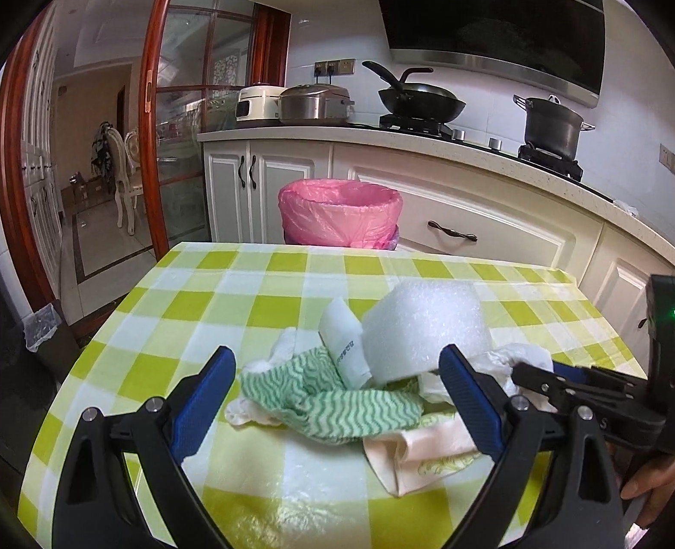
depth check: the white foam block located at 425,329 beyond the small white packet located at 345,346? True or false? false
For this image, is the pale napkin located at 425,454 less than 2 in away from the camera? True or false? false
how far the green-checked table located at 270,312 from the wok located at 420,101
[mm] 742 mm
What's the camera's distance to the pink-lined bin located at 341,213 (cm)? 42.6 cm
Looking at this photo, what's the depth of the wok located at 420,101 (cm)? 64.8 cm
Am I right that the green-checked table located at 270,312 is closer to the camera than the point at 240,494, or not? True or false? false
